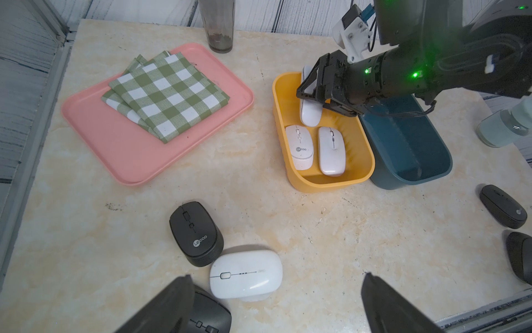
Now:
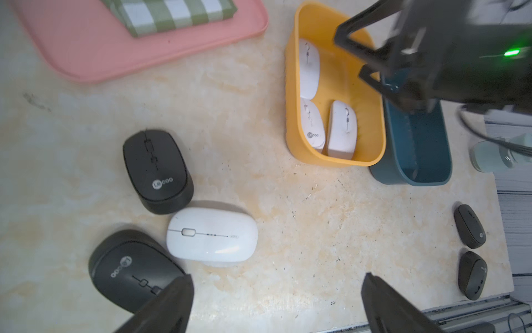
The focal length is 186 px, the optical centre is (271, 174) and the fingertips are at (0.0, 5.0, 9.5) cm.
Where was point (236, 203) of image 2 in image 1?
[259, 242]
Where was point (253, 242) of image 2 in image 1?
[279, 272]
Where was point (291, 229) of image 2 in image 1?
[311, 253]
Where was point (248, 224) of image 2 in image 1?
[271, 258]
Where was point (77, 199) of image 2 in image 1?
[144, 269]
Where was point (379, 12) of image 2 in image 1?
[313, 74]
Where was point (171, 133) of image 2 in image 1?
[199, 201]
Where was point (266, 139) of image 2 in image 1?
[272, 184]
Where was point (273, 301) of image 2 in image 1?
[310, 325]
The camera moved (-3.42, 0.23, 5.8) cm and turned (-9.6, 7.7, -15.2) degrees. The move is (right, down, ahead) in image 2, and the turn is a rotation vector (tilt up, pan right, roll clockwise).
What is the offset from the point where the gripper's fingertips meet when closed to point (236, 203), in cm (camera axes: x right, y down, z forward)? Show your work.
Match in image 1: (259, 242)
Lens distortion: small
Corrected for the turn = (259, 242) rotated by (9.6, -7.7, 15.2) degrees = (222, 201)
Parallax in x = 222 - 236 = -14 px
Pixels from centre = 222 - 271 = -49 px
Depth = (focal length * move right - pixels from centre * move ahead) / parallax = (186 * (-3.42) - (-49) * 5.8) / (-14) = (-636.12 - (-284.2)) / (-14) = -351.92 / (-14) = 25.1 cm
Right of the camera: about -4.7 cm
Down from the camera: about 3.7 cm
From the fingertips = (right, down, depth) - fingertips = (-4.7, 3.7, 25.1) - (0.0, 5.0, 9.5) = (-4.7, -1.3, 15.6) cm
Would the fingertips close on that exact spot? no
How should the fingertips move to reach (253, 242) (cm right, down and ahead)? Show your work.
Match in image 1: (279, 272)
Lens distortion: small, but non-square pixels can throw off triangulation
Depth by eye: about 24.2 cm
Right of the camera: about -2.3 cm
Down from the camera: about 8.3 cm
From the fingertips = (right, down, depth) - fingertips = (-2.3, 8.3, 24.2) - (0.0, 5.0, 9.5) = (-2.3, 3.3, 14.7) cm
Would the fingertips close on that exact spot? no
